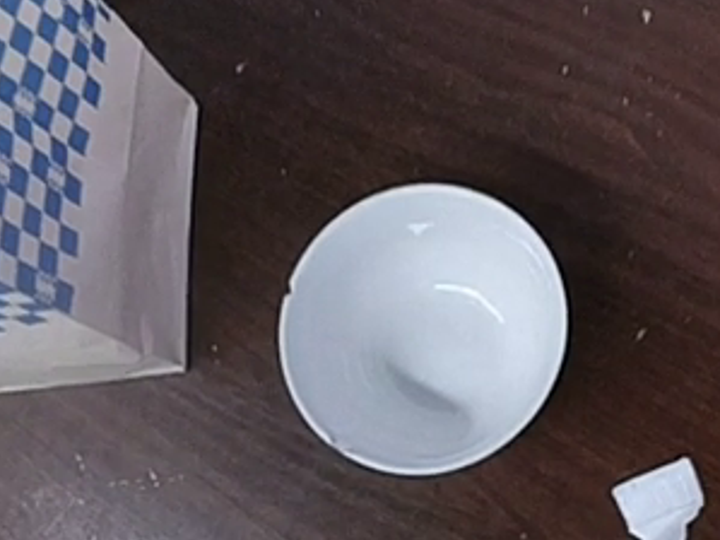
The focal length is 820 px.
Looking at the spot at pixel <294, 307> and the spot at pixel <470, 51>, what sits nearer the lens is the spot at pixel <294, 307>.
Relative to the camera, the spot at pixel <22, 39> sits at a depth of 30.3 centimetres.
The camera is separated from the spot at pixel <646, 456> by 33.9 centimetres.
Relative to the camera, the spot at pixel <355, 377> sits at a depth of 35.5 centimetres.
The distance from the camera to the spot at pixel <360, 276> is 35.8 centimetres.
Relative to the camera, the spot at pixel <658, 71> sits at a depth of 39.1 centimetres.
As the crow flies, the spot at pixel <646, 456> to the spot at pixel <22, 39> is 31.7 centimetres.
